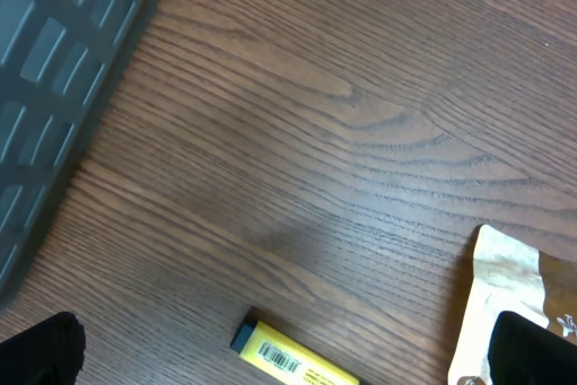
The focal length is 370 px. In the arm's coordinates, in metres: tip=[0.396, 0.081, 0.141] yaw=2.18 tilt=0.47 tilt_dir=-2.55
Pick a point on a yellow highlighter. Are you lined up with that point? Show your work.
Yellow highlighter: at (263, 346)
Spot straight below the gripper: (275, 259)
Error right in the picture ~ -0.007 m
Error up in the picture ~ -0.051 m
Picture right, in the arm's axes = (cos(yaw), sin(yaw)) = (cos(2.18), sin(2.18)) = (-0.572, 0.820)
Picture up, in the arm's axes = (-sin(yaw), cos(yaw)) = (-0.820, -0.572)
Move = error right * picture right + error up * picture up = -0.007 * (-0.572, 0.820) + (-0.051) * (-0.820, -0.572) = (0.046, 0.023) m
Target = tip + move = (0.396, 0.081) + (0.046, 0.023) = (0.442, 0.104) m
Distance to move = sqrt(0.046**2 + 0.023**2) = 0.051 m
Lined up (within 0.02 m)? 0.051 >= 0.02, so no
